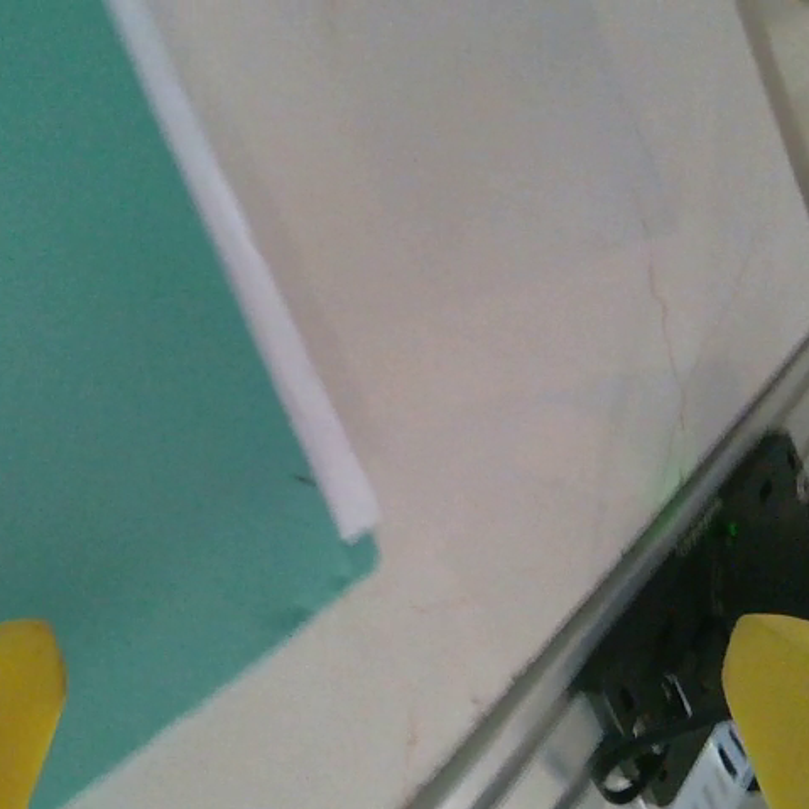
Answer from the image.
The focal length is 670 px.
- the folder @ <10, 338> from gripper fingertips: 119 millimeters.
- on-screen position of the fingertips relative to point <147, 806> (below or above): Above.
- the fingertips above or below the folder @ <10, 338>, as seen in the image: Below.
